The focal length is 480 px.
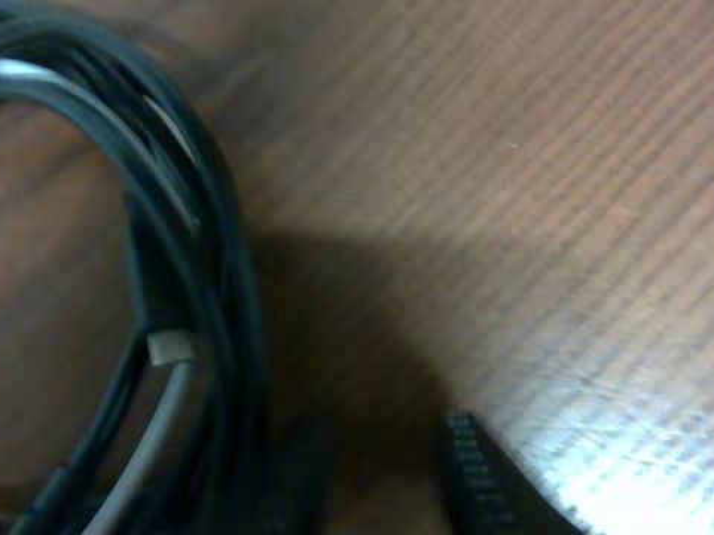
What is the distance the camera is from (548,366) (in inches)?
3.84

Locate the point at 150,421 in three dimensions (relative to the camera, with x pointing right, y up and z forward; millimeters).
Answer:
(-44, -33, 105)

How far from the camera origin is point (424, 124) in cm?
10.5

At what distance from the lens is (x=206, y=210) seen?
0.309ft

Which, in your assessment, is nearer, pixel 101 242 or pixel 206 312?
pixel 206 312

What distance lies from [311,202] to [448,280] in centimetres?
3.4

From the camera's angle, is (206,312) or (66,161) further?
(66,161)

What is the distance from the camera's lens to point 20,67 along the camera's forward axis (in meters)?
0.104

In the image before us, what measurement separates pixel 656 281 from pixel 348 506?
7.9cm

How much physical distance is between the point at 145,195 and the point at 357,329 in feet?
0.160

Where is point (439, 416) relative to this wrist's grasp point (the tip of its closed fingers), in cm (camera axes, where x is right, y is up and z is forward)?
(1.3, 0.3, 0.4)

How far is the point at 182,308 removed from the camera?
0.288ft

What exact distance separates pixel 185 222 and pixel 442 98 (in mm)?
60

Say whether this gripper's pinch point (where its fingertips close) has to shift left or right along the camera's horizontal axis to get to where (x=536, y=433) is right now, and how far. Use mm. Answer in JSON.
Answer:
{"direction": "right", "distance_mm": 32}

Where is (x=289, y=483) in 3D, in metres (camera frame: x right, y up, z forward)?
(-0.010, -0.032, 0.071)

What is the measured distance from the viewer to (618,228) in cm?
9.8

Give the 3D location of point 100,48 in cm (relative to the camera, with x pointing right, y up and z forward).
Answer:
(-5.1, 4.4, 10.0)

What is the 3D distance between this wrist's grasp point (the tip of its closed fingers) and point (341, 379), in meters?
0.014

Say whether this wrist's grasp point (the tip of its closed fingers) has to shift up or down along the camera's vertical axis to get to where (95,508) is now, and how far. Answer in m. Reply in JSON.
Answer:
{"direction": "down", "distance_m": 0.017}

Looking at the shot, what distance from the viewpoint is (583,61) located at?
0.102 meters

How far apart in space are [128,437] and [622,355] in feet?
0.345

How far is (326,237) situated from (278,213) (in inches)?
0.46

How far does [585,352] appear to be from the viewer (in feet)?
0.318

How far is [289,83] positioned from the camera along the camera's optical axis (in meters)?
0.109
